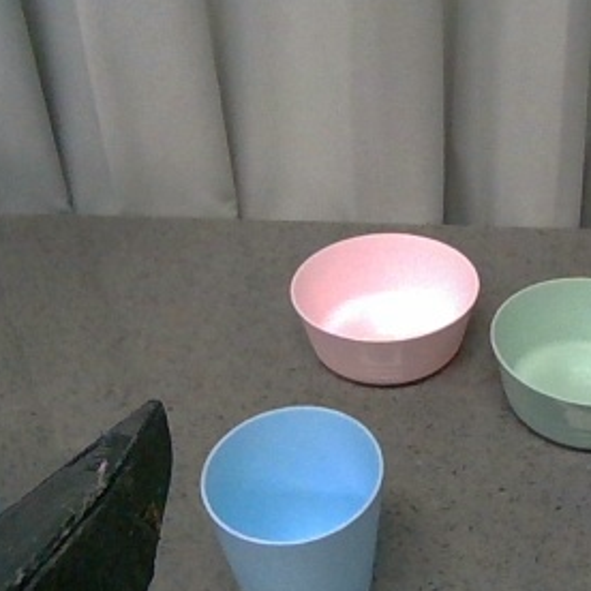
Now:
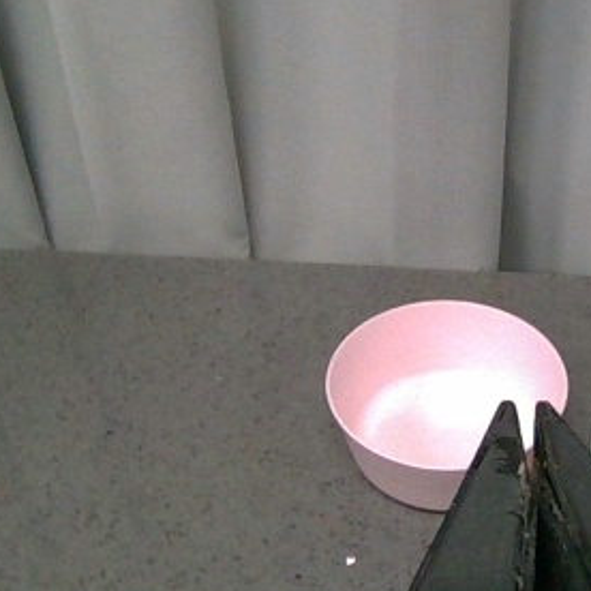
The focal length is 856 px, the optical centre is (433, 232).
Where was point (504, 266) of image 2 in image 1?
[447, 221]
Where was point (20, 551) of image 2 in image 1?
[54, 414]
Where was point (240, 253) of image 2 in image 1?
[229, 214]
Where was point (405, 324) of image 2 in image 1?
[355, 250]
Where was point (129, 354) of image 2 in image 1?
[138, 286]
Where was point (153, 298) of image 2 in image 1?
[157, 247]
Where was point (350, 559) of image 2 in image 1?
hidden
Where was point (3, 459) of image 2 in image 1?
[39, 356]
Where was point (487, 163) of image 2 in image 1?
[428, 133]
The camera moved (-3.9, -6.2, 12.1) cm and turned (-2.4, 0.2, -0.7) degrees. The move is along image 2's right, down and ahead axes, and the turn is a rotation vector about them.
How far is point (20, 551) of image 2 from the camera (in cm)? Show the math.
In image 1: (54, 414)
Lens distortion: small
With the camera's turn undone = (54, 414) rotated by (2.4, -0.2, 0.7) degrees = (51, 372)
Parallax in y = 372 - 551 = -179 px
Pixels from centre = 372 - 232 = 140 px
Depth = (focal length * move down - pixels from centre * move ahead) / parallax = (856 * (-6.2) - 140 * 12.1) / (-179) = (-5307.2 - 1694) / (-179) = -7001.2 / (-179) = 39.1 cm
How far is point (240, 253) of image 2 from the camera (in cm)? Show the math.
In image 1: (229, 214)
Lens distortion: small
With the camera's turn undone = (229, 214) rotated by (2.4, -0.2, 0.7) degrees = (226, 176)
Parallax in y = 176 - 253 = -77 px
Pixels from centre = 176 - 232 = -56 px
Depth = (focal length * move down - pixels from centre * move ahead) / parallax = (856 * (-6.2) - (-56) * 12.1) / (-77) = (-5307.2 - (-677.6)) / (-77) = -4629.6 / (-77) = 60.1 cm
